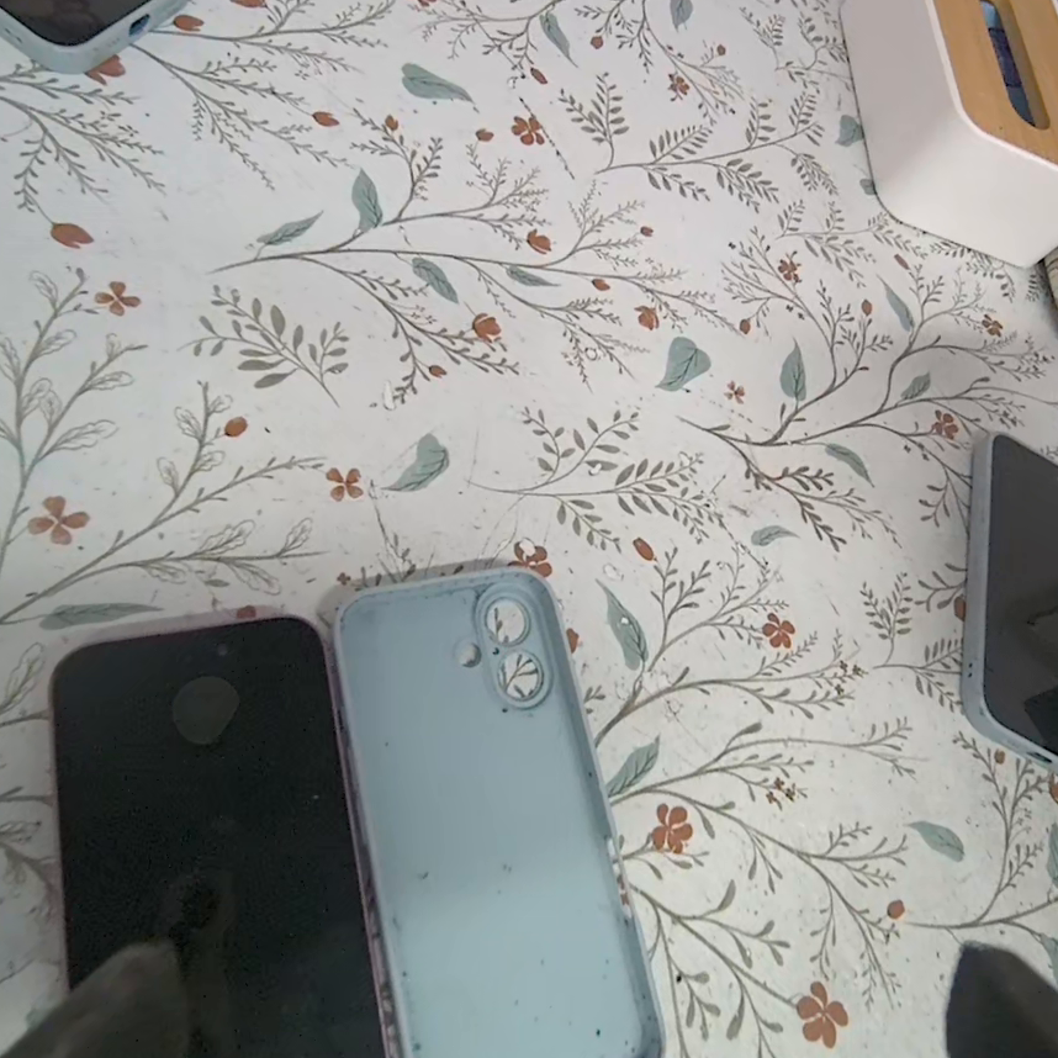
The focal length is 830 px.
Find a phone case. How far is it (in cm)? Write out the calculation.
Location: (500, 902)
Edges: (372, 890), (613, 834)
Apparent size = √((613 − 372)² + (890 − 834)²) = 247 px
True size ≈ 7.5 cm
Depth = focal length × true size / apparent size = 830 × 7.5 / 247 = 25.2 cm
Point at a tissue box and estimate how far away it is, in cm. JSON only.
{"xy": [993, 162], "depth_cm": 43.4}
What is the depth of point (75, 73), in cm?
30.1
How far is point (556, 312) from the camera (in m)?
0.345
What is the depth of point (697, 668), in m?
0.305
